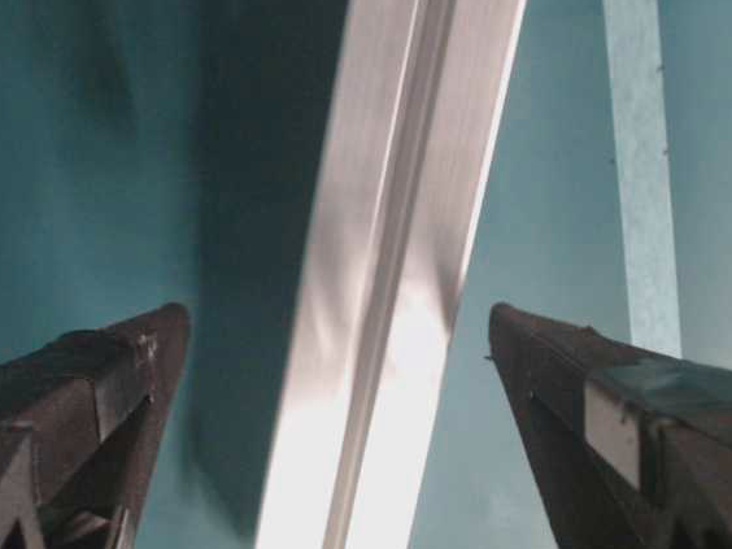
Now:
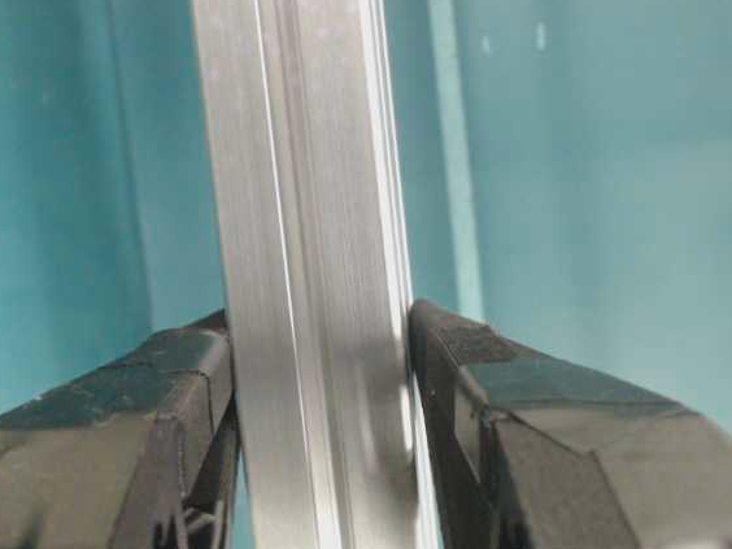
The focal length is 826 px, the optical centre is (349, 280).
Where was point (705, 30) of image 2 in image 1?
out of view
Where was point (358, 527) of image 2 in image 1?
out of view
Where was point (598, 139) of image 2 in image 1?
out of view
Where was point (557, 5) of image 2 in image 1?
out of view
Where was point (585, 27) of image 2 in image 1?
out of view
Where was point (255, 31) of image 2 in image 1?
out of view
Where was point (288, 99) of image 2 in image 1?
out of view
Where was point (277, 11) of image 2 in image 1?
out of view
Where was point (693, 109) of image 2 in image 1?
out of view
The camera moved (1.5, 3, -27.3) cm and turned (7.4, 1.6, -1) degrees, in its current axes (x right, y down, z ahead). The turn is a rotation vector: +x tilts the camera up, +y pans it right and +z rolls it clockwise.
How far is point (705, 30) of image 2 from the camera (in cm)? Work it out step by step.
Same point in image 1: out of view, so can't triangulate
Depth by eye ≈ 41.7 cm
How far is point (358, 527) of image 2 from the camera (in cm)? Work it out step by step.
Same point in image 1: out of view, so can't triangulate
Depth by eye ≈ 14.8 cm
